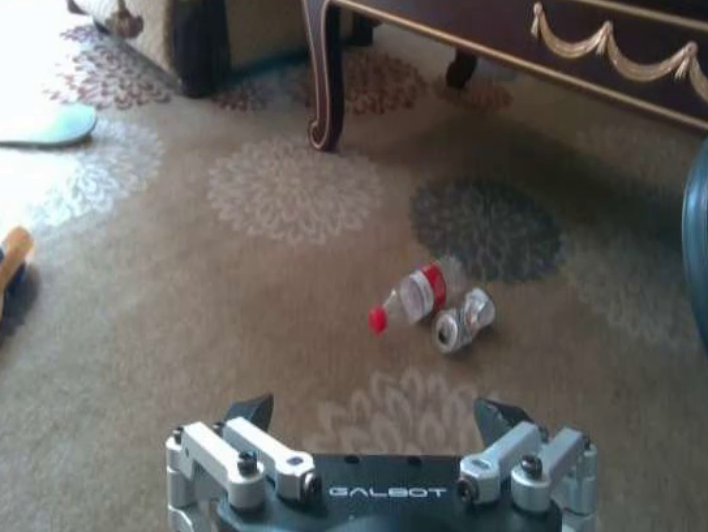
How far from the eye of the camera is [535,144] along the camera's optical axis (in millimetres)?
1313

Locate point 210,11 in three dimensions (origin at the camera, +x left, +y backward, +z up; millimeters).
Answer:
(445, -1314, 593)

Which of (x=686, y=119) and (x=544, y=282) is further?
(x=544, y=282)

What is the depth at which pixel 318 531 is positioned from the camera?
107 mm

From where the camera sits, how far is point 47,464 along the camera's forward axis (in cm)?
57.0

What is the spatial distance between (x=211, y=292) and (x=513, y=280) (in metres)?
0.599

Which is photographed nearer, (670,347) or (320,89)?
(670,347)

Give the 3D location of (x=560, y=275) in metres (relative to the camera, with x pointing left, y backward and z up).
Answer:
(-0.431, -0.889, -0.015)

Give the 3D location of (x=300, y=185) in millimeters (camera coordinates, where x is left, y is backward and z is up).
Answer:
(134, -1071, 151)

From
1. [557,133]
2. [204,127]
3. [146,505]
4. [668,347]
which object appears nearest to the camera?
[146,505]

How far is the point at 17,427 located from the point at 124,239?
36.3 centimetres

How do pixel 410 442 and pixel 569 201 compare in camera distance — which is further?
pixel 569 201

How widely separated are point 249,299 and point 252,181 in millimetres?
348

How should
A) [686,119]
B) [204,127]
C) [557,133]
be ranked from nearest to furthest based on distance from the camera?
[686,119]
[204,127]
[557,133]

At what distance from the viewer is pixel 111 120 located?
1254mm

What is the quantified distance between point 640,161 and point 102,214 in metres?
1.475

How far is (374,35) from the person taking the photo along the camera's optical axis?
1.991 m

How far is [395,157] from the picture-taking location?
1.200 m

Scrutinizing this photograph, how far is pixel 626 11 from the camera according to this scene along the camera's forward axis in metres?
0.622

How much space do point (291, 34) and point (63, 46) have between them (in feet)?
2.956

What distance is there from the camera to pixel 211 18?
1328mm

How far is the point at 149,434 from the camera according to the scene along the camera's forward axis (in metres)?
0.606

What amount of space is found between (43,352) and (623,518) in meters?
0.888
